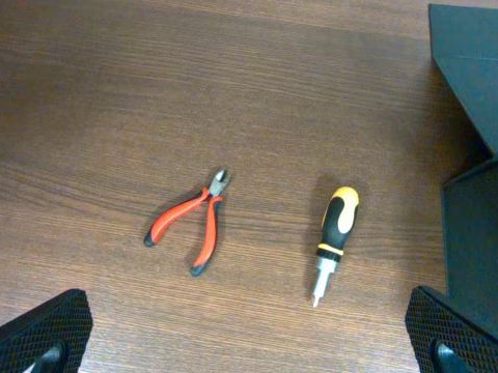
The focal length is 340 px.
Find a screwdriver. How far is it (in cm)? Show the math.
Pixel: (338, 221)
Edge pixels: (313, 297), (349, 188)
Size in pixels = √((349 − 313)² + (297 − 188)²) = 115 px
Physical size ≈ 11.1 cm
Distance from the camera = focal length × physical size ÷ size in pixels = 340 × 11.1 ÷ 115 = 32.8 cm
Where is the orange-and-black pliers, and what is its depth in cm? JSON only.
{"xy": [210, 195], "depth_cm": 34.7}
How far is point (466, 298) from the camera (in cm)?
30.5
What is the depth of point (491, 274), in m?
0.279
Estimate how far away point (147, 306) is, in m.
0.325
